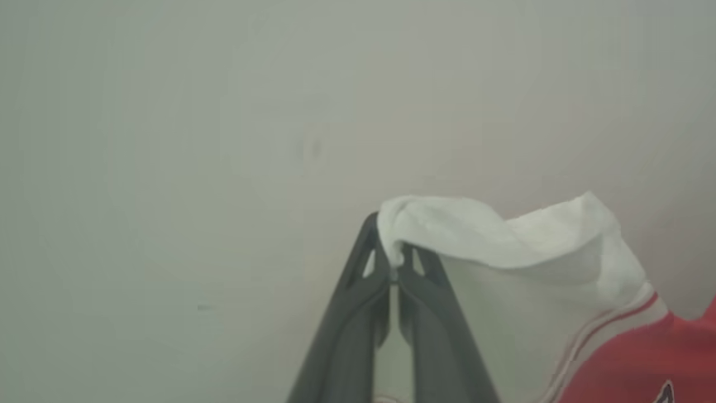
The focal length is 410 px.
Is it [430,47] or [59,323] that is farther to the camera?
[59,323]

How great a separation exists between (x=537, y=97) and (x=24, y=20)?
1.147 ft

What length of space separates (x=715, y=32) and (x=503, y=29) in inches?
7.57

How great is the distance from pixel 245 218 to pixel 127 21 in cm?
14.8

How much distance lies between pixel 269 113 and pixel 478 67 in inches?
6.13

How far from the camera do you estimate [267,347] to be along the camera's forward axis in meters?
0.348

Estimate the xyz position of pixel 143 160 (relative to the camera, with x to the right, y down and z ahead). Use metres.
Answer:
(-0.146, -0.029, 0.295)

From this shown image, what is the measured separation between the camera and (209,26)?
273 mm

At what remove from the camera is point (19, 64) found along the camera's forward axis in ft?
0.892

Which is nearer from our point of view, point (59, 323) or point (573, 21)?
point (573, 21)

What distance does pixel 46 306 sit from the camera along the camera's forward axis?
322mm

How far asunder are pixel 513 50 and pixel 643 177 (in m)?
0.169

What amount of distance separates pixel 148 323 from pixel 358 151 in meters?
0.211

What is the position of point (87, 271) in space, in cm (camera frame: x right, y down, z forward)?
(-19.6, 5.1, 31.5)

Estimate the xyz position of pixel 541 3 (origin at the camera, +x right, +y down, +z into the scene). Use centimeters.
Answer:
(13.6, -14.7, 28.2)

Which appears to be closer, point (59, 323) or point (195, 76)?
point (195, 76)

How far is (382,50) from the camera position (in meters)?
0.285

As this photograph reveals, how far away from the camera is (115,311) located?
32.7 centimetres

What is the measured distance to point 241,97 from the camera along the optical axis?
0.287 metres

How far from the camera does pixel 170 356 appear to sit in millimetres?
343

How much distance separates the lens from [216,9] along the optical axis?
0.888ft
